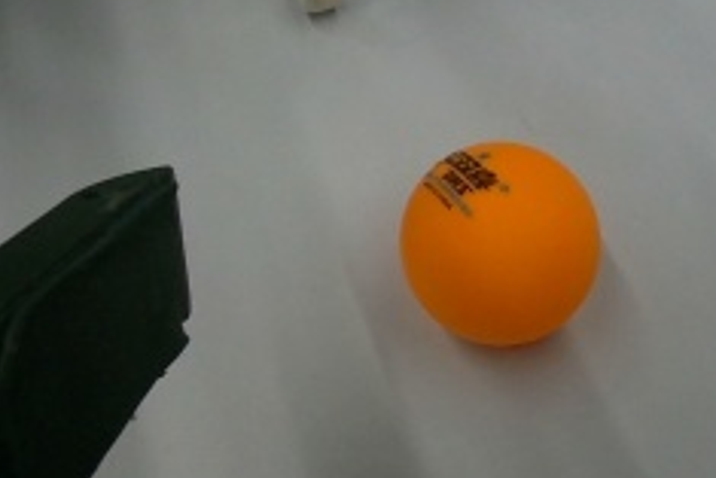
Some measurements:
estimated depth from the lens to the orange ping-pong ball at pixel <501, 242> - 0.115 m
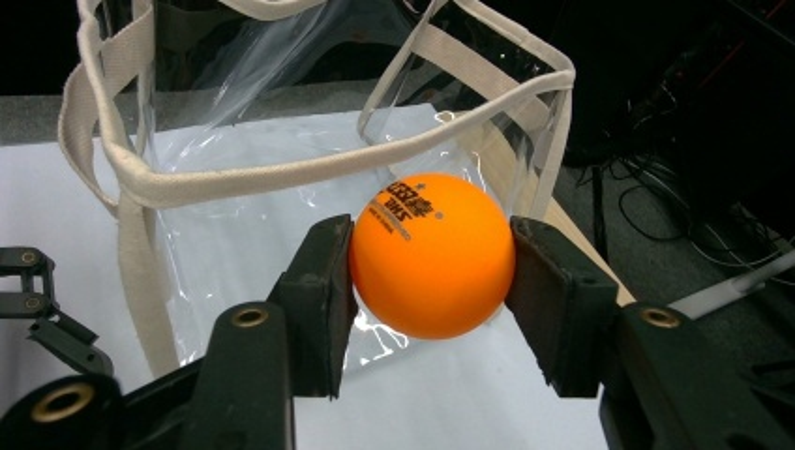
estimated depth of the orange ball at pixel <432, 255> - 0.069 m
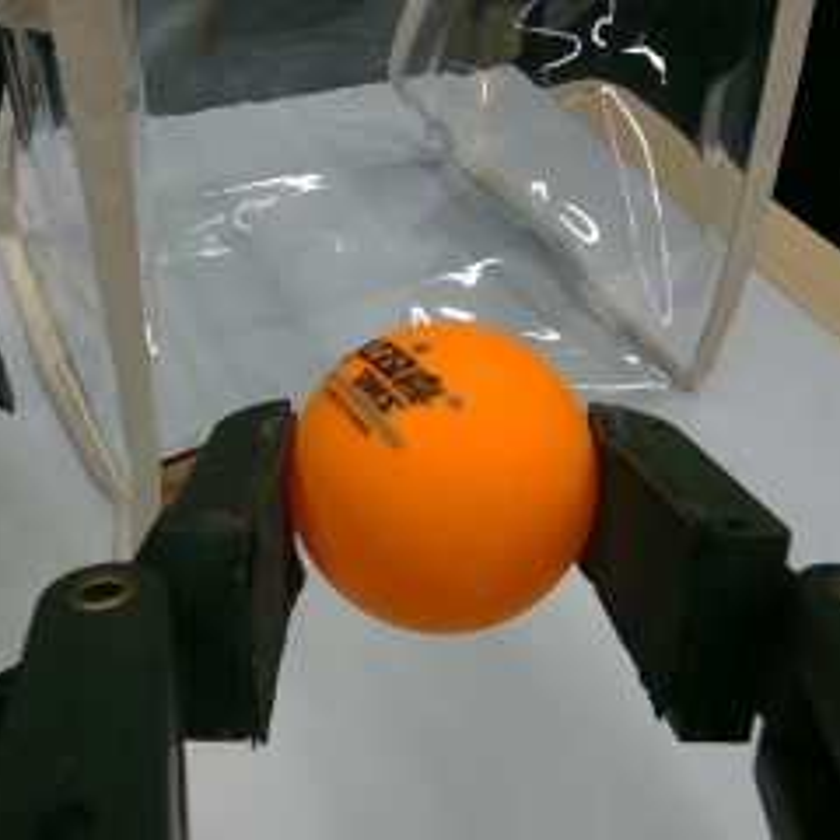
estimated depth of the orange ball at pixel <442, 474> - 0.069 m
